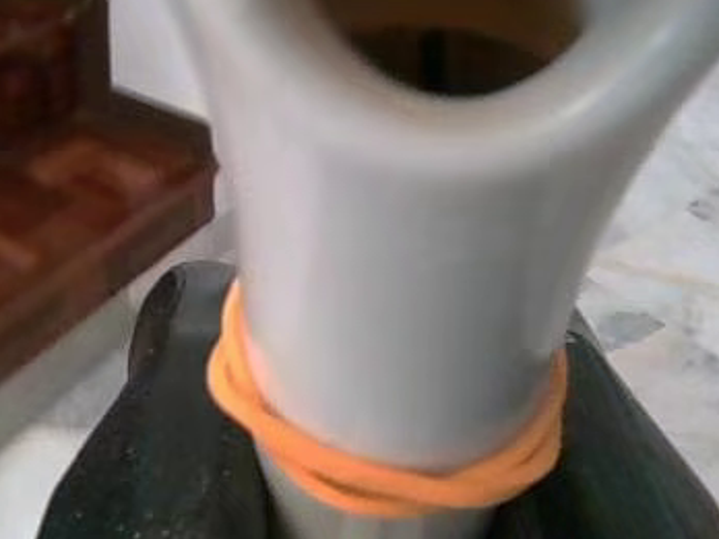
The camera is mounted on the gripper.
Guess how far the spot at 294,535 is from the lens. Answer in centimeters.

6.8 centimeters.

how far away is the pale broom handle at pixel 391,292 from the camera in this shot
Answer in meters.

0.065 meters.

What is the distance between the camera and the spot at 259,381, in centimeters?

6.2 centimeters.

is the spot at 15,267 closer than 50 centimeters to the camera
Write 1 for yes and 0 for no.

0

